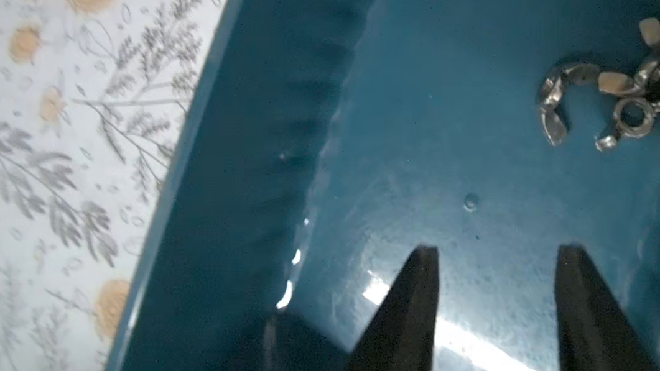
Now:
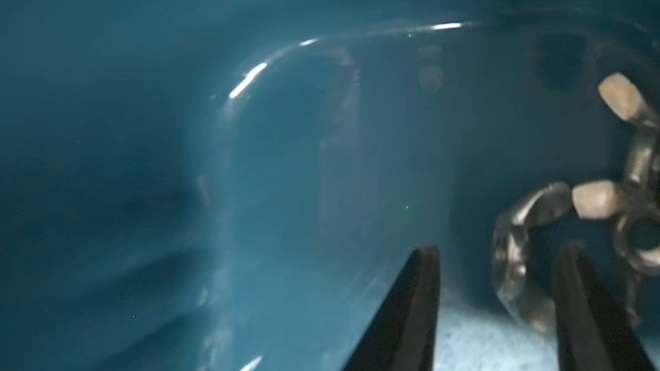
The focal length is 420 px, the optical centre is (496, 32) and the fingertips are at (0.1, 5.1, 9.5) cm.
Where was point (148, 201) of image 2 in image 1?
out of view
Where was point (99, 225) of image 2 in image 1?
out of view
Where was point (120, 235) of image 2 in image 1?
out of view
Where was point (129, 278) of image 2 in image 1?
[331, 5]
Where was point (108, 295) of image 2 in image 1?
[324, 9]
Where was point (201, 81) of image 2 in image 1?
out of view
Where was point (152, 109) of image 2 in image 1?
out of view
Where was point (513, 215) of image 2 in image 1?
[562, 69]
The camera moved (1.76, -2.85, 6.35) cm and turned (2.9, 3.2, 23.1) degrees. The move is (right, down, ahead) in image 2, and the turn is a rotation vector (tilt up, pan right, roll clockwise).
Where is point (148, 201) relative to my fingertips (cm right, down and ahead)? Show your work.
In image 1: out of view, so can't triangulate
Depth ≈ 10.5 cm
Right of the camera ≈ -8.7 cm
Down from the camera ≈ 4.0 cm
Offset = (right, down, depth) − fingertips = (-8.7, 4.0, 10.5) − (0.1, 5.1, 9.5) = (-8.8, -1.1, 1.0) cm
Would the fingertips close on that exact spot? no
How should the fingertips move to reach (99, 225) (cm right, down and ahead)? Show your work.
In image 1: out of view, so can't triangulate
Depth ≈ 9.5 cm
Right of the camera ≈ -9.0 cm
Down from the camera ≈ 4.1 cm
Offset = (right, down, depth) − fingertips = (-9.0, 4.1, 9.5) − (0.1, 5.1, 9.5) = (-9.1, -1.0, 0.0) cm
Would the fingertips close on that exact spot? no
